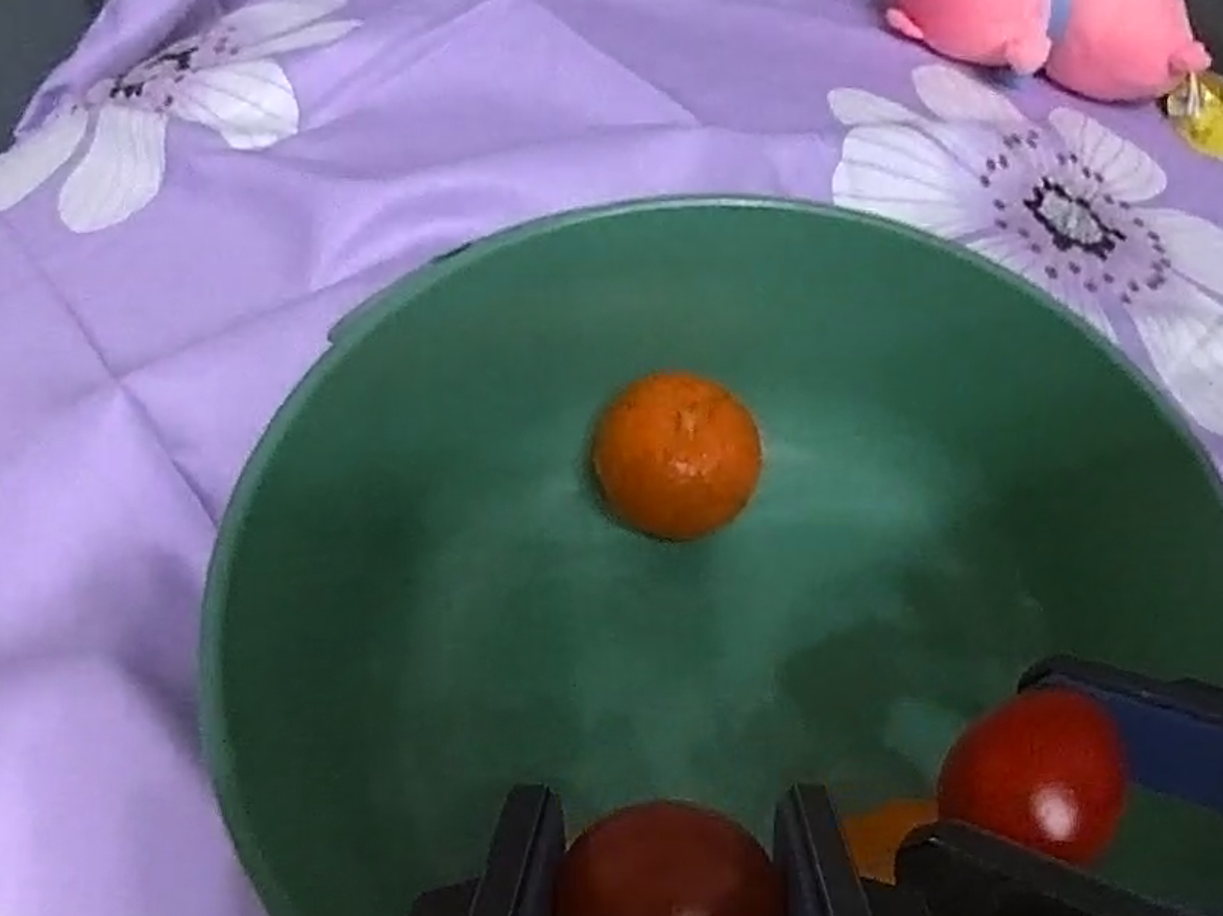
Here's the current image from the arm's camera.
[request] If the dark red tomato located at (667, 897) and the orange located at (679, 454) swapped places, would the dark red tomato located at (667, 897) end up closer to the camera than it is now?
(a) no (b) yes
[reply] (a) no
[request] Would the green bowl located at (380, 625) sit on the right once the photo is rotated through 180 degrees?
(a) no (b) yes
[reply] (b) yes
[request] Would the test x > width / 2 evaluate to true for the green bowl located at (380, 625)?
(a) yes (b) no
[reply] (b) no
